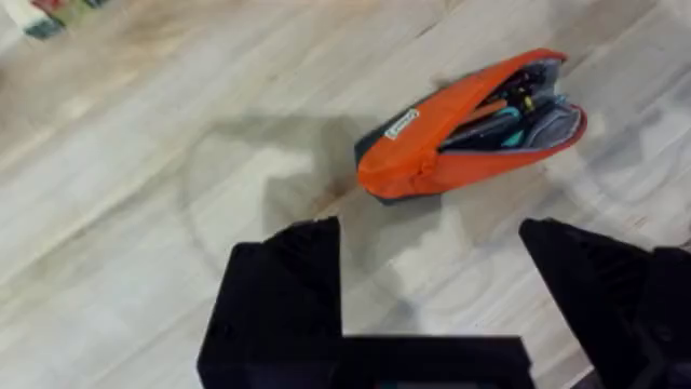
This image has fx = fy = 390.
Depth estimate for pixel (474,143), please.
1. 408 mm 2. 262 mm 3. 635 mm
1
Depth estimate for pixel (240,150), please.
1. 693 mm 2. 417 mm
2
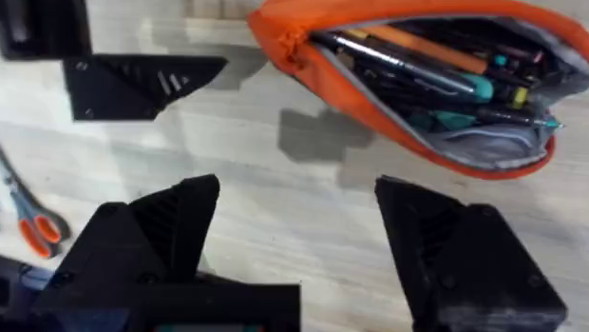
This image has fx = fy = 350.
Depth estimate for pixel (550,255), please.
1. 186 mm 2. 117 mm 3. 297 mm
3
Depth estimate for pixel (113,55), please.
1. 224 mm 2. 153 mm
1
